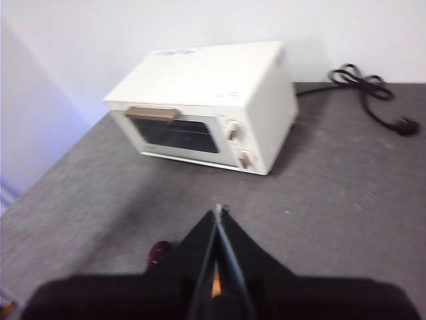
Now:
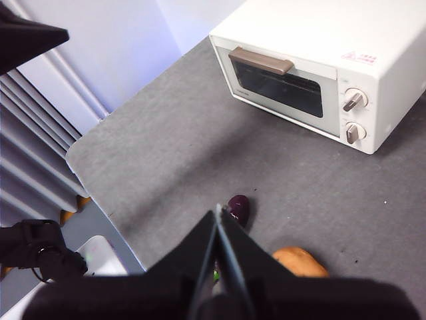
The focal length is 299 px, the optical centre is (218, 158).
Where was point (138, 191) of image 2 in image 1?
[55, 269]
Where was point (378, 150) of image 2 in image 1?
[272, 170]
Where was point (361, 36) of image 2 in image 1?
[227, 79]
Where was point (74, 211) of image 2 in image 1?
out of view
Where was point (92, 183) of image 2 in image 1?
[3, 275]
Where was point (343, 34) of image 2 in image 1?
[214, 80]
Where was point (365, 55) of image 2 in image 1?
[231, 92]
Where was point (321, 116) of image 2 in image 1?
[217, 151]
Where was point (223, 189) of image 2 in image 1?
[144, 241]
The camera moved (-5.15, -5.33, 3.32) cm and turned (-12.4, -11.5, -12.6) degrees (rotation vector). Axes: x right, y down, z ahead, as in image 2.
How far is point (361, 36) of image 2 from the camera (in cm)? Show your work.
Match in image 1: (227, 79)
Lens distortion: small
With the camera's turn undone = (227, 79) rotated by (12.4, 11.5, 12.6) degrees = (319, 12)
Disparity in x = 319 - 361 = -42 px
Pixels from centre = 319 - 218 = 101 px
Depth = (focal length * move right - pixels from centre * move ahead) / disparity = (299 * (-5.15) - 101 * 3.32) / (-42) = (-1539.85 - 335.32) / (-42) = -1875.17 / (-42) = 44.6 cm
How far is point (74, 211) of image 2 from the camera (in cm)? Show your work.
Match in image 1: out of view, so can't triangulate
Estimated depth: about 175.8 cm
